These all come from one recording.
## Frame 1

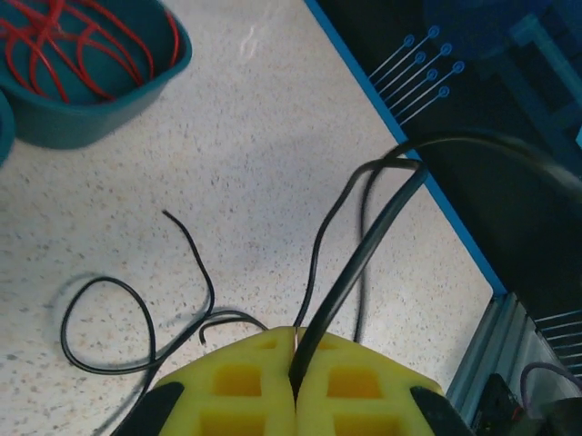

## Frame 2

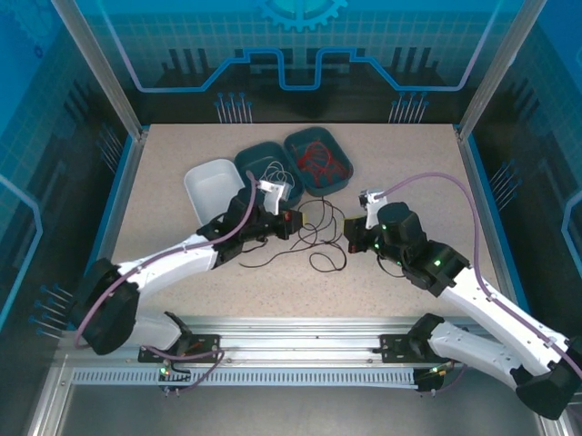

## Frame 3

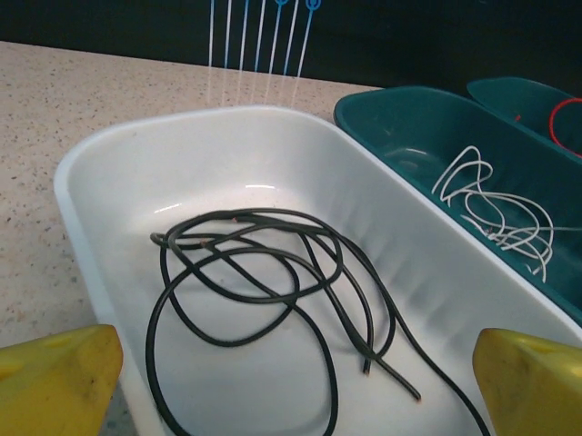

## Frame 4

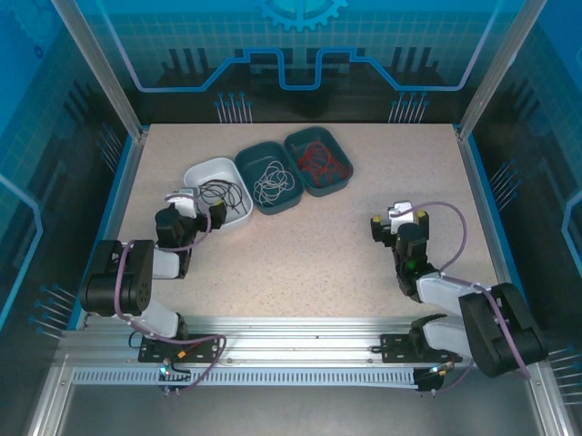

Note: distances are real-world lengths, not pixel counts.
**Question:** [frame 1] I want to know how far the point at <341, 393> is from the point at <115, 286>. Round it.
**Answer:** 22cm

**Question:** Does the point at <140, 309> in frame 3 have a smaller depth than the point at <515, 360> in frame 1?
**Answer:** Yep

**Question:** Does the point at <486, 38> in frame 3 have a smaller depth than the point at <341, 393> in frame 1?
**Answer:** Nope

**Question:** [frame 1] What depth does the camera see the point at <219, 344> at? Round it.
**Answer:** 27cm

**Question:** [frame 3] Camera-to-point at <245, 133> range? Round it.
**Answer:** 23cm

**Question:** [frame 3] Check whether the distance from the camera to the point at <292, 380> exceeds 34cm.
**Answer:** Nope

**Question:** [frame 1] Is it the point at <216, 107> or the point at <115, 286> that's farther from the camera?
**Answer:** The point at <216, 107>

